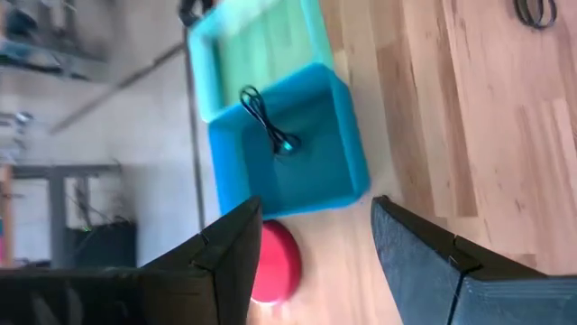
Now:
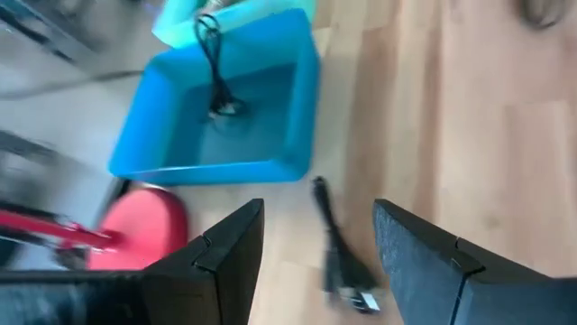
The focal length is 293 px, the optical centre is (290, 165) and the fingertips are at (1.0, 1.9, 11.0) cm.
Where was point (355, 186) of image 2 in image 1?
[410, 194]
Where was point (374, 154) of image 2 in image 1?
[417, 165]
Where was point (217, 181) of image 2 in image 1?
[304, 213]
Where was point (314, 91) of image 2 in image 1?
[353, 121]
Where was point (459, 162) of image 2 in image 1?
[487, 163]
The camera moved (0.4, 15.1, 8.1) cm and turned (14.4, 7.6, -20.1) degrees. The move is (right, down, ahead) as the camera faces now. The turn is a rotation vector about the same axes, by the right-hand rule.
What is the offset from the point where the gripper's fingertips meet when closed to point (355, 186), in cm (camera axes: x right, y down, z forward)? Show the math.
Same point in image 1: (410, 194)
Lens distortion: small
Without the rotation = (410, 194) rotated by (-14.4, -7.6, 20.1) degrees = (344, 303)
Disparity in y = 303 - 186 = 117 px
Pixels from centre = 303 - 165 = 138 px
Depth = (focal length × move down - pixels from centre × move ahead) / disparity = (293 × 15.1 - 138 × 8.1) / 117 = (4424.3 - 1117.8) / 117 = 3306.5 / 117 = 28.3 cm
Right of the camera = (x - centre x) × depth / focal length = (355 - 290) × 28.3 / 293 = 6.3 cm
Down from the camera = (y - centre y) × depth / focal length = (186 - 165) × 28.3 / 293 = 2.0 cm
Offset = (right, down, depth) - fingertips = (6.3, 2.0, 28.3) - (1.0, 1.9, 11.0) = (5.3, 0.1, 17.3) cm
If I closed now, would that point be between the fingertips? no
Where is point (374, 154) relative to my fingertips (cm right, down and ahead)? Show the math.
Same point in image 1: (417, 165)
Lens distortion: small
Without the rotation = (417, 165) rotated by (-14.4, -7.6, 20.1) degrees = (358, 275)
Disparity in y = 275 - 154 = 121 px
Pixels from centre = 275 - 165 = 110 px
Depth = (focal length × move down - pixels from centre × move ahead) / disparity = (293 × 15.1 - 110 × 8.1) / 121 = (4424.3 - 891) / 121 = 3533.3 / 121 = 29.2 cm
Right of the camera = (x - centre x) × depth / focal length = (374 - 290) × 29.2 / 293 = 8.4 cm
Down from the camera = (y - centre y) × depth / focal length = (154 - 165) × 29.2 / 293 = -1.1 cm
Offset = (right, down, depth) - fingertips = (8.4, -1.1, 29.2) - (1.0, 1.9, 11.0) = (7.4, -3.0, 18.2) cm
If I closed now, would that point be between the fingertips? no
